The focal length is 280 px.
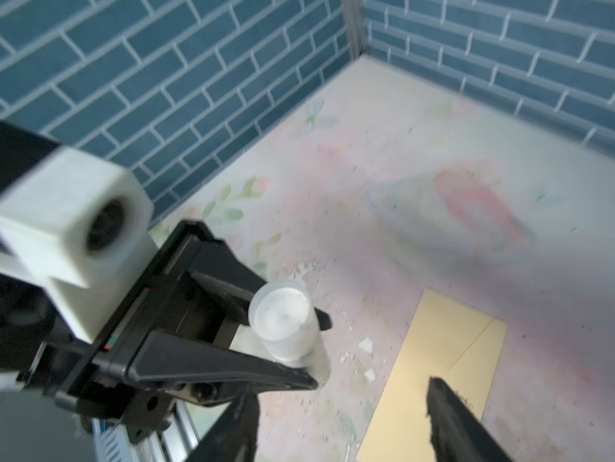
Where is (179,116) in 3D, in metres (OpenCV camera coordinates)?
(-0.260, -0.220, 0.612)

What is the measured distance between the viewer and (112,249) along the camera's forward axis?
10.7 cm

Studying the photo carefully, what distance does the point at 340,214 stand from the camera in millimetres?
496

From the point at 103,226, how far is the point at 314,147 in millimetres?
531

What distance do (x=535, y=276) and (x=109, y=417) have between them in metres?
0.454

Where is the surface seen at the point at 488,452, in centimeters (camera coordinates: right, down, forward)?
(4.3, 4.9, 5.9)

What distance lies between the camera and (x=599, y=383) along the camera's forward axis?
271 millimetres

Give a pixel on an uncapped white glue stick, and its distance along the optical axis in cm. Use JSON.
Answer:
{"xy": [284, 320], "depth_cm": 11.1}

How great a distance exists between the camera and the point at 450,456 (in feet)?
0.233

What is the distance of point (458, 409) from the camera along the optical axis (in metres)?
0.073

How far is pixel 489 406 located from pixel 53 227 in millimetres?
403

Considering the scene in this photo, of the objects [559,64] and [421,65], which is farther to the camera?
[421,65]

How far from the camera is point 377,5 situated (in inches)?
24.91

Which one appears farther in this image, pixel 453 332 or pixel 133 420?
pixel 453 332

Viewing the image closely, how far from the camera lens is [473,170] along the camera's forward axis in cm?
44.9

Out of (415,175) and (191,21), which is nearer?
(415,175)

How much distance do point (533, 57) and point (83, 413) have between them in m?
0.654

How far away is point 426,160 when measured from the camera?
491 millimetres
